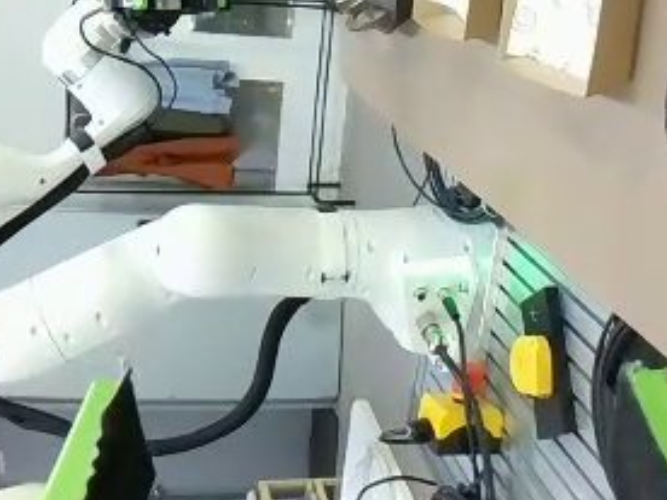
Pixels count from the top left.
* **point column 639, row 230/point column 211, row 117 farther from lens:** Point column 211, row 117.
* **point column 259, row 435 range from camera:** 4934 mm.
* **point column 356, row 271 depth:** 1037 mm.
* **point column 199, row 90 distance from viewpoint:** 4171 mm.
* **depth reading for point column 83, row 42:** 1074 mm.
